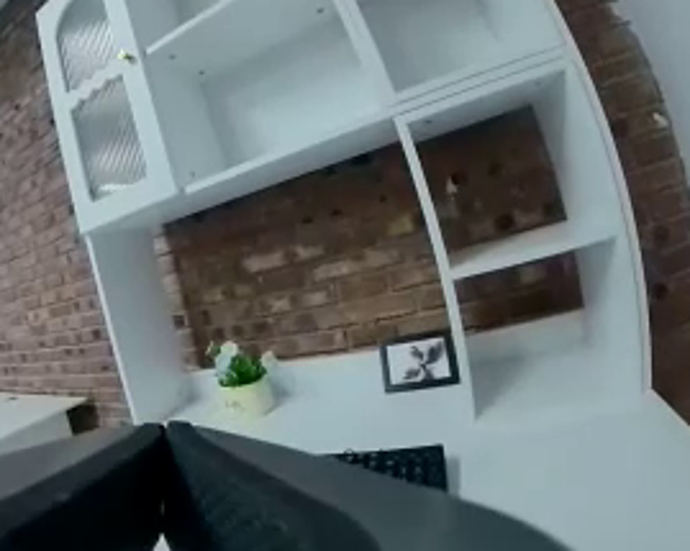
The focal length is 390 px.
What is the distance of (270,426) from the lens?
31.11 inches

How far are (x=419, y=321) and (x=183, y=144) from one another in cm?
66.3

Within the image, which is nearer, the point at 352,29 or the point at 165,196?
the point at 352,29

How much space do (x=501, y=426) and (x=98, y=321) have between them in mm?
1204

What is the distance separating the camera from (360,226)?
949mm

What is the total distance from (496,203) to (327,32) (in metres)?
0.526

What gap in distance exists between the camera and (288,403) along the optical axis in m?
0.897

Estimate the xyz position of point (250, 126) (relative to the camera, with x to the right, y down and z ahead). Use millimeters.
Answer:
(-209, -358, 880)

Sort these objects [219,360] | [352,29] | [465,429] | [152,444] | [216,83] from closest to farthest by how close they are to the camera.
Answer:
[152,444] → [352,29] → [465,429] → [219,360] → [216,83]

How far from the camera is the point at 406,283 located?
952mm

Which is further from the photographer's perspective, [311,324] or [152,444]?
[311,324]

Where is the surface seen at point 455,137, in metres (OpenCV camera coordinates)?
(0.254, -0.293, 0.876)

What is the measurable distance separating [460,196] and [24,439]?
142.6cm

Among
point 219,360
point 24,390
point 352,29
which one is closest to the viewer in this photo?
point 352,29

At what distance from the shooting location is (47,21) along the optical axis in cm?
65.5

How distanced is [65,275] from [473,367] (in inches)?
51.82

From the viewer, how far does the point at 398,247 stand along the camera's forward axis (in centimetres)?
94.3

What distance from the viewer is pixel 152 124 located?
0.652 metres

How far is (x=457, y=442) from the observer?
2.041 ft

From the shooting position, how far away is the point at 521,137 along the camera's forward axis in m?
0.854

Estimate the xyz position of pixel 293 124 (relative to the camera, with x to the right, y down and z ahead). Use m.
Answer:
(-0.101, -0.345, 0.860)

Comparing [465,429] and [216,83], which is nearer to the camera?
[465,429]

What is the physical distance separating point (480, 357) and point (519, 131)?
0.471m
